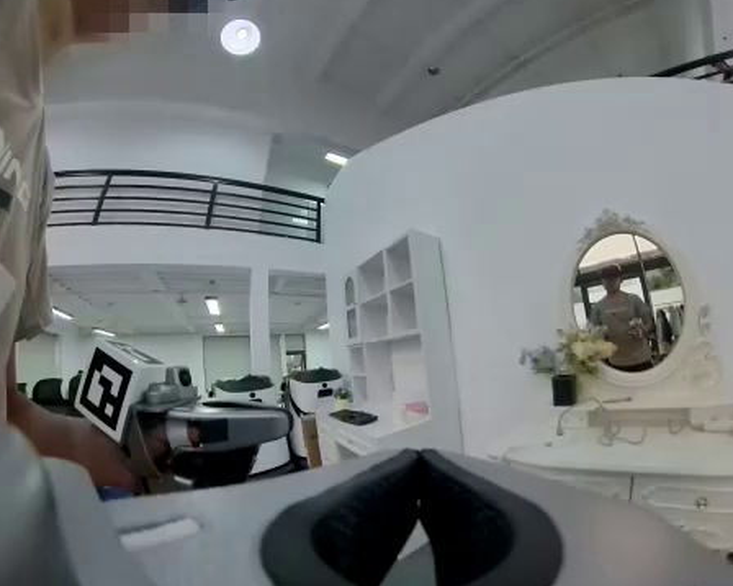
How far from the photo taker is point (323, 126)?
4225 mm

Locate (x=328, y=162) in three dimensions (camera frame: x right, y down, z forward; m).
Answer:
(-0.824, -2.590, 4.857)

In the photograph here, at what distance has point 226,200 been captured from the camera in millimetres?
3527

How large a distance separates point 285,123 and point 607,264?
503.0cm

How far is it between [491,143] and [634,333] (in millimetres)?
1461

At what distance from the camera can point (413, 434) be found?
1284 mm

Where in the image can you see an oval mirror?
[629, 297]

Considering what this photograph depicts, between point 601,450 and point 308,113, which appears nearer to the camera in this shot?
point 601,450

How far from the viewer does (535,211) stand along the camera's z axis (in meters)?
1.151

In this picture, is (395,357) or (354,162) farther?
(354,162)

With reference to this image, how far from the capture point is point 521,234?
1.226m

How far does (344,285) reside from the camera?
2525 mm

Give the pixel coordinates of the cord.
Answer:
[674,431]

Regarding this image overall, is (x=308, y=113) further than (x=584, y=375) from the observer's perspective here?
Yes

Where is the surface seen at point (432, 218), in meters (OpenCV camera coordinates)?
(0.506, -0.600, 1.903)

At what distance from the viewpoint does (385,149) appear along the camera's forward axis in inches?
104.89

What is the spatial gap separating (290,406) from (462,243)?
7.918 ft

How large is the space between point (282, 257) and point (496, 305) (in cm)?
305.9

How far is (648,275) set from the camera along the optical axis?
65.2 cm
